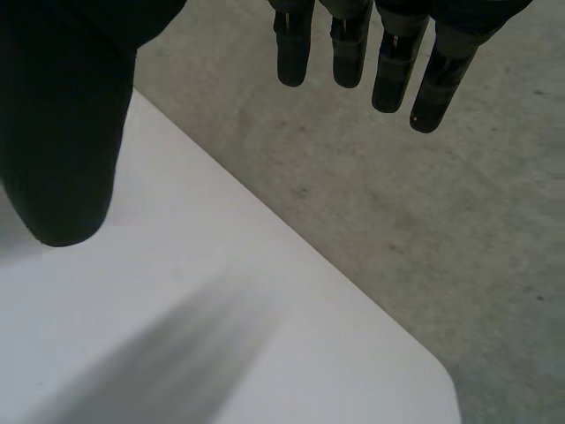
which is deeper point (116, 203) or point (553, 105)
point (553, 105)
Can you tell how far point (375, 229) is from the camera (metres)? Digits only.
0.660
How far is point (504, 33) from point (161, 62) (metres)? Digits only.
0.635
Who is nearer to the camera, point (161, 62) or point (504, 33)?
point (504, 33)
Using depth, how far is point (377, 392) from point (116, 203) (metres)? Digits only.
0.421
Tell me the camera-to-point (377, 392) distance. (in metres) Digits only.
0.464
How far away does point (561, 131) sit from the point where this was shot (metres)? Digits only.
0.533
